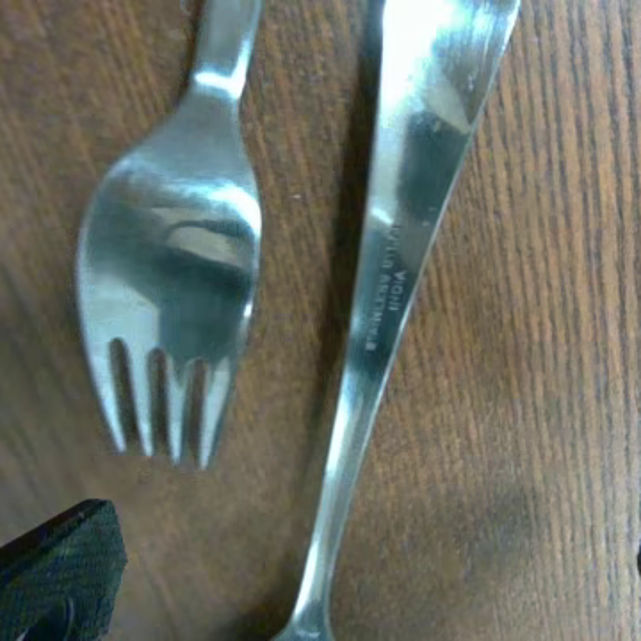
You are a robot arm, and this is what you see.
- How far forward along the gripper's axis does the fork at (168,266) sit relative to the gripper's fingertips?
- 1.0 centimetres
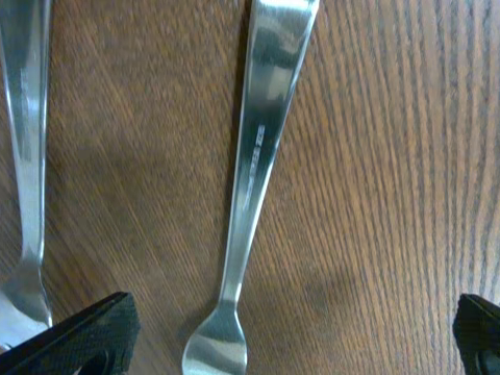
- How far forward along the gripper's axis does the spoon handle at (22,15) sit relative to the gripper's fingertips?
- 4.3 centimetres
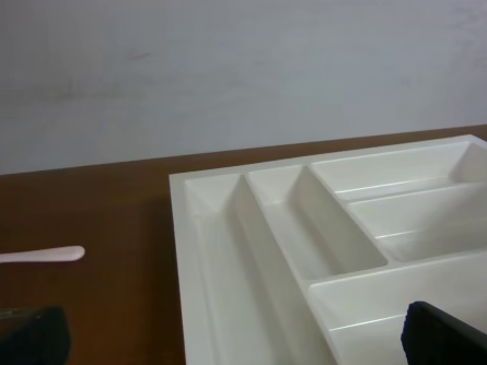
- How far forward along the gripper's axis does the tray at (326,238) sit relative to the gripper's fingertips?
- 25.3 centimetres
